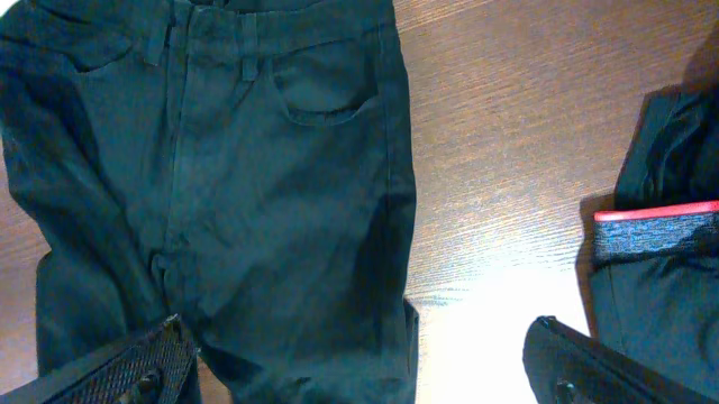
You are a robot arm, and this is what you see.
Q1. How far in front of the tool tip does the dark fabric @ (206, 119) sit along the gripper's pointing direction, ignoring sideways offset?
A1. about 27.8 cm

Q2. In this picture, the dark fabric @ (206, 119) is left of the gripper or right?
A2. left

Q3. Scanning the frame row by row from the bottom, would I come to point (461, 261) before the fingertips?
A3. no

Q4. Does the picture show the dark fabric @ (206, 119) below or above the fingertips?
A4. above

